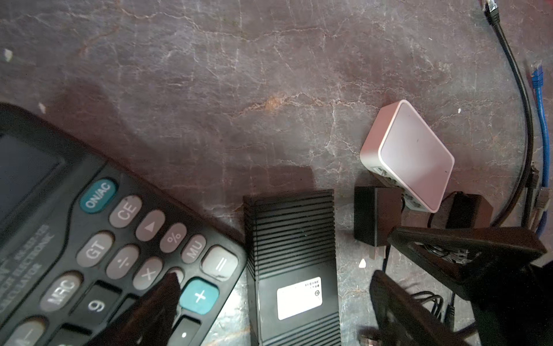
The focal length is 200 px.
If only the left half of the picture were kept, would the white box near (404, 153) be cropped out?
Answer: Yes
From the camera's view, which way should the gripper move to reach the calculator: right or left?
Answer: Left
